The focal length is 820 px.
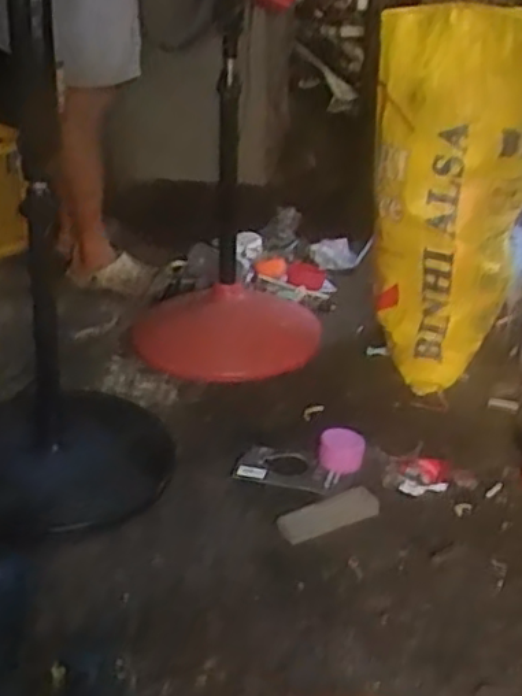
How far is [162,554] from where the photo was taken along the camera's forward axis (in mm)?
1122

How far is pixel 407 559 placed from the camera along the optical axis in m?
1.138

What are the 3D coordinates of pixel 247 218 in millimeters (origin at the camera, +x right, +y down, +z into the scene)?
(-38, -351, 2262)

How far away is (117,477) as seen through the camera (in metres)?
1.252

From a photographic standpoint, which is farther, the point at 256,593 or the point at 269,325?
the point at 269,325

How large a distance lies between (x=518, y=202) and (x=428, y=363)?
32.3 centimetres

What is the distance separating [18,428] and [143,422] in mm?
196

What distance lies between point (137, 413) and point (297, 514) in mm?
342

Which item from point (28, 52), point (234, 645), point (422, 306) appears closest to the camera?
point (234, 645)

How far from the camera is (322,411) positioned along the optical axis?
1476 mm

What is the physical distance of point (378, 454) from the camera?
4.440 ft

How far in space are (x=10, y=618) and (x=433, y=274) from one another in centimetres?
95.1

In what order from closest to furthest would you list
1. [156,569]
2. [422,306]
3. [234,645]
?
[234,645] → [156,569] → [422,306]

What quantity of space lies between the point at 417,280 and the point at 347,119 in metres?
1.361

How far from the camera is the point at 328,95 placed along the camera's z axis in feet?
9.106

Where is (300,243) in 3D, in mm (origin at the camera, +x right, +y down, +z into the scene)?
(98, -259, 2065)

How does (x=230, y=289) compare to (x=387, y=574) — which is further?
(x=230, y=289)

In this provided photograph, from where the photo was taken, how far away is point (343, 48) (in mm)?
2590

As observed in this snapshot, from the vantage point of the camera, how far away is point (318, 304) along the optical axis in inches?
74.67

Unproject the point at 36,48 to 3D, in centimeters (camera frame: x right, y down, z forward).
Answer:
(-32.2, -42.7, 119.8)

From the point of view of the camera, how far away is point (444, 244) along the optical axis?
1.473 m

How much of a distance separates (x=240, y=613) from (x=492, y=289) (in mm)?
782
